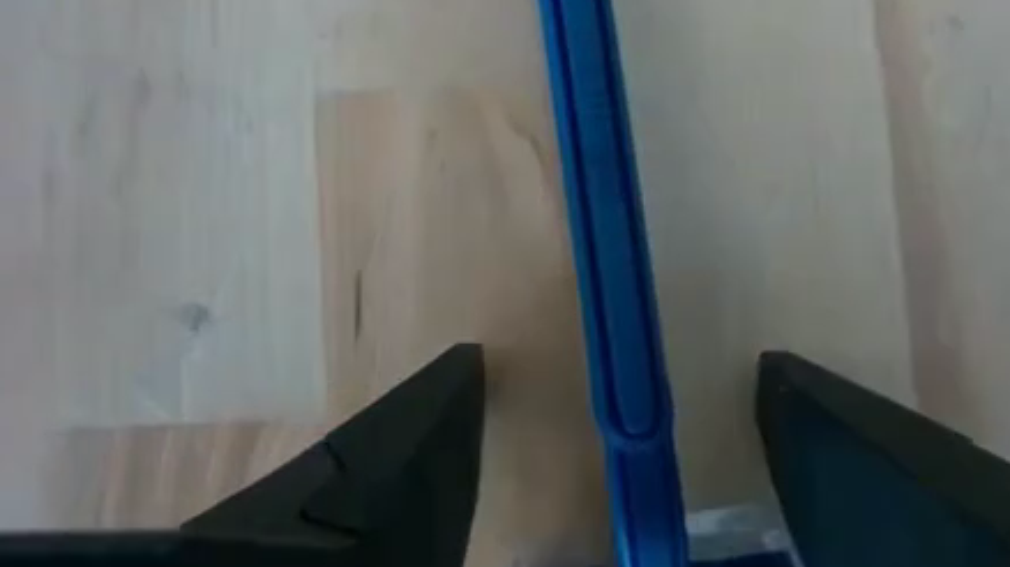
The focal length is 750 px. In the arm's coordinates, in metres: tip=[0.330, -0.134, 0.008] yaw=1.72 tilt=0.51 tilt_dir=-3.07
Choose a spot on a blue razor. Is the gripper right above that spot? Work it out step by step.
Blue razor: at (596, 174)
Where the gripper would land: (624, 379)
Error right in the picture ≈ -0.005 m
Error up in the picture ≈ 0.028 m
Picture right, in the arm's axes = (cos(yaw), sin(yaw)) = (cos(1.72), sin(1.72)) = (-0.149, 0.989)
Picture up, in the arm's axes = (-sin(yaw), cos(yaw)) = (-0.989, -0.149)
Move = error right × picture right + error up × picture up = -0.005 × (-0.149, 0.989) + 0.028 × (-0.989, -0.149) = (-0.027, -0.009) m
Target = tip + move = (0.330, -0.134) + (-0.027, -0.009) = (0.303, -0.143) m
Distance to move = √((-0.027)² + (-0.009)²) = 0.028 m
Lined up (within 0.02 m)? 0.028 ≥ 0.02, so no
